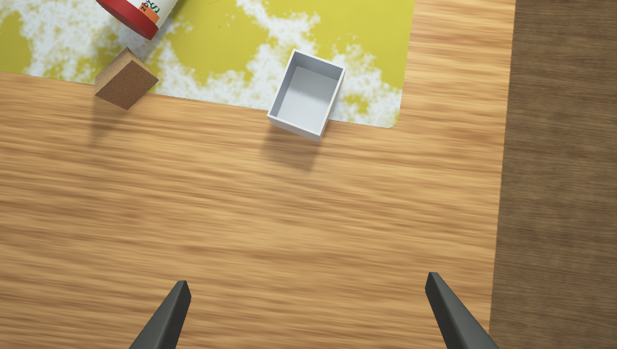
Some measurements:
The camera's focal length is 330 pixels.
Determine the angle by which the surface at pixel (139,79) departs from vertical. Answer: 0°
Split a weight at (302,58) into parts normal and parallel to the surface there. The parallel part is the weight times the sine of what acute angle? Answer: 90°
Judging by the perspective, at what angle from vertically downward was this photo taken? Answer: 4°
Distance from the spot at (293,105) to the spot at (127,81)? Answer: 7 inches
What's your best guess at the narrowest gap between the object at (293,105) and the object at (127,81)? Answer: 6 inches
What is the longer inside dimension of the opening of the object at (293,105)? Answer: 3 inches
